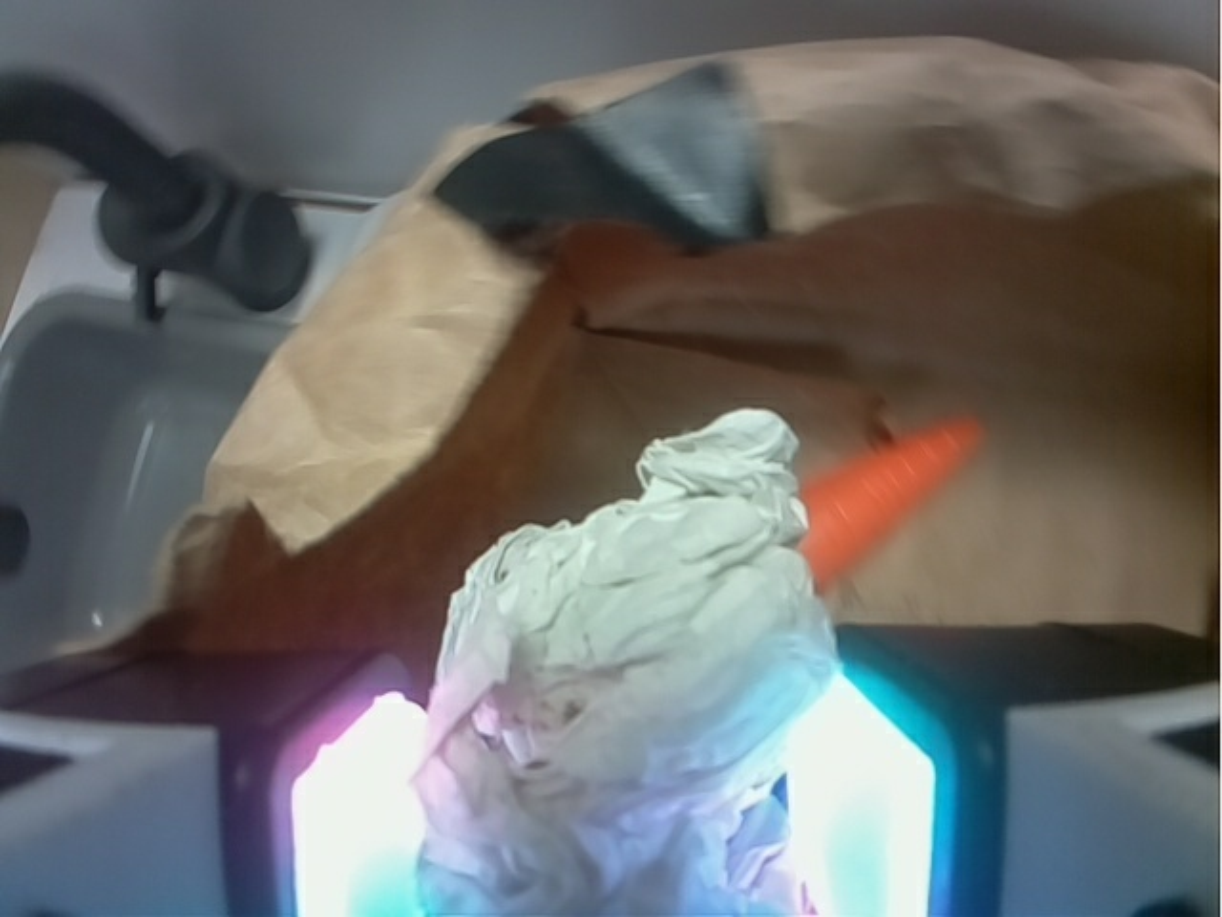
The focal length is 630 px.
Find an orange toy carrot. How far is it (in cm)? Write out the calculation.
Location: (860, 501)
Opposite edges: (857, 459), (907, 514)
Apparent span = √((907 - 857)² + (514 - 459)²) = 74 px
True span ≈ 1.9 cm
Distance from the camera = focal length × true span / apparent span = 630 × 1.9 / 74 = 16.2 cm
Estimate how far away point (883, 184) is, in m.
0.08
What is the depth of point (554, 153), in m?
0.08
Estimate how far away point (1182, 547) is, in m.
0.15
